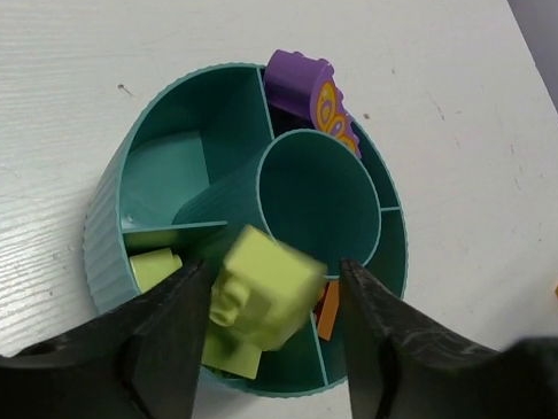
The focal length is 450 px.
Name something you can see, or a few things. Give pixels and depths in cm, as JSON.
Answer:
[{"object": "blurred lime green lego", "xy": [258, 297], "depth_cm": 14.5}]

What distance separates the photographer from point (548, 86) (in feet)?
2.173

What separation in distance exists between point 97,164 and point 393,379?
22.8 cm

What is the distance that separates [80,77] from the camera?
265 mm

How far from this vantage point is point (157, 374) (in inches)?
3.70

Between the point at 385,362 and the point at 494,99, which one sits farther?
the point at 494,99

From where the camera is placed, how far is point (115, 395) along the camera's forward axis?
7.2cm

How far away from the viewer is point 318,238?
0.223 meters

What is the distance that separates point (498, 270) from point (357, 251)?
0.308 meters

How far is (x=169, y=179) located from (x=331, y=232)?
95 millimetres

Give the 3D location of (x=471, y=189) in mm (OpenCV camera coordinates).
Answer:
(195, -20, 451)

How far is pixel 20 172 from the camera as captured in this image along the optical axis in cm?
23.4

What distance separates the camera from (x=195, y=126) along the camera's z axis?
0.254 metres

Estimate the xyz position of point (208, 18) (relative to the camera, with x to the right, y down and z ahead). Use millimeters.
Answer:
(-51, -138, 328)

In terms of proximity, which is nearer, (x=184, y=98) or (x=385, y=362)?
(x=385, y=362)

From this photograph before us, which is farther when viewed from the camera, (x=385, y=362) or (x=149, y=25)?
(x=149, y=25)

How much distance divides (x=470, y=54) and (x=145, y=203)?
450mm

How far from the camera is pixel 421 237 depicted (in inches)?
15.32
